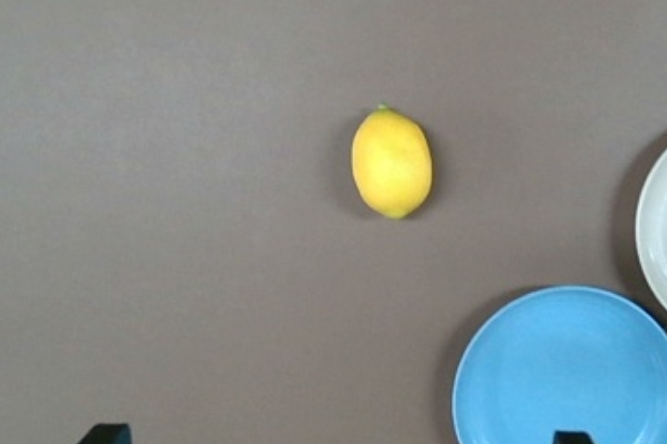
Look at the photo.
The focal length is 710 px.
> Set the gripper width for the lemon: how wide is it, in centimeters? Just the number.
6.4
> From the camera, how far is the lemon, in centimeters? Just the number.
55.3
